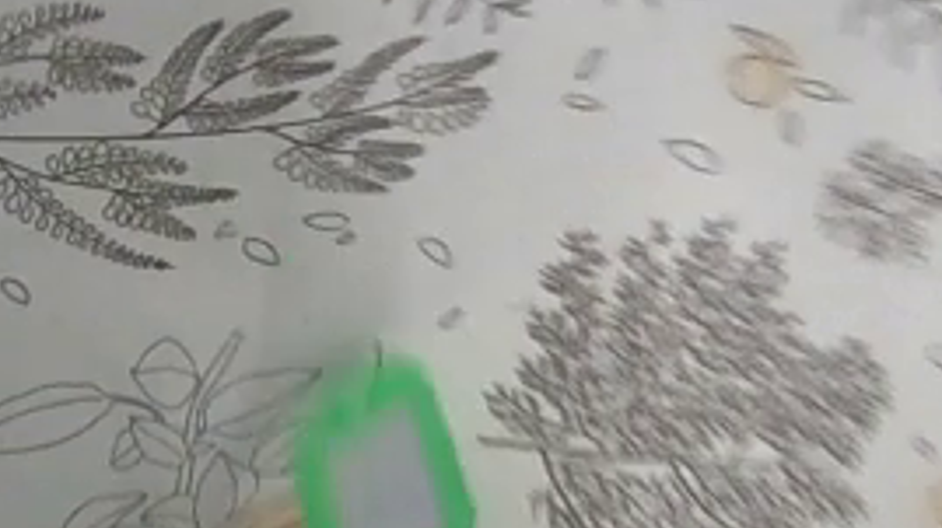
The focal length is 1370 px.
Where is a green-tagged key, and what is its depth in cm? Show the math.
Position in the image: (386, 498)
Endpoints: (298, 497), (455, 462)
Span in pixels = sqrt((455 - 298)^2 + (497 - 462)^2) = 161 px
Real span ≈ 2.3 cm
Depth = focal length * real span / span in pixels = 1370 * 2.3 / 161 = 19.6 cm
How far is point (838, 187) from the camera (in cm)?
20.0
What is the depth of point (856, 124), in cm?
19.9
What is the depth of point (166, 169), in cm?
18.9
